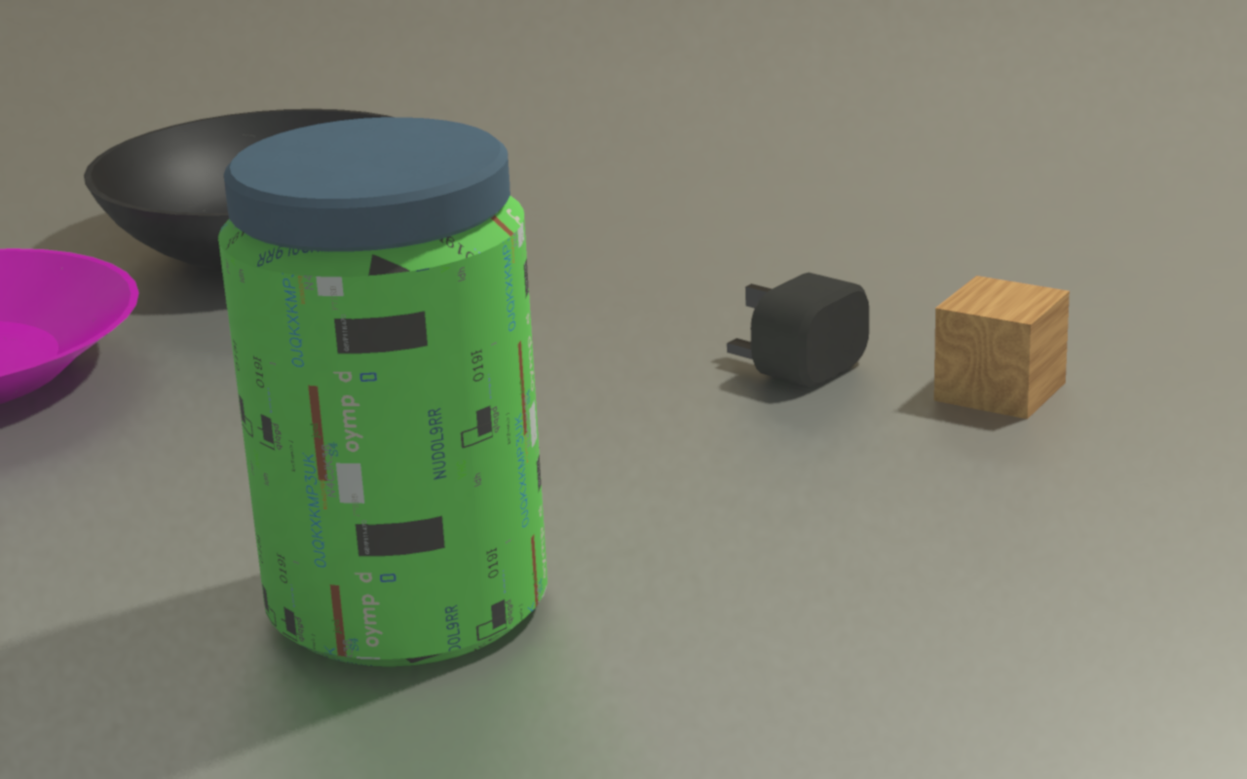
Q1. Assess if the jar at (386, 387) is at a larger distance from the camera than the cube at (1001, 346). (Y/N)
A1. N

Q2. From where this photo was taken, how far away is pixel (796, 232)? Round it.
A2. Its depth is about 96 cm.

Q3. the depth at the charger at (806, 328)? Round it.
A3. I'd say 78 cm.

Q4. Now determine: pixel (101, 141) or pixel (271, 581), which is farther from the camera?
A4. The farther one is pixel (101, 141).

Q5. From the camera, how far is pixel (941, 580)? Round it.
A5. That's 66 cm.

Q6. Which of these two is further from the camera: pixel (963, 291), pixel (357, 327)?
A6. Pixel (963, 291) is the more distant one.

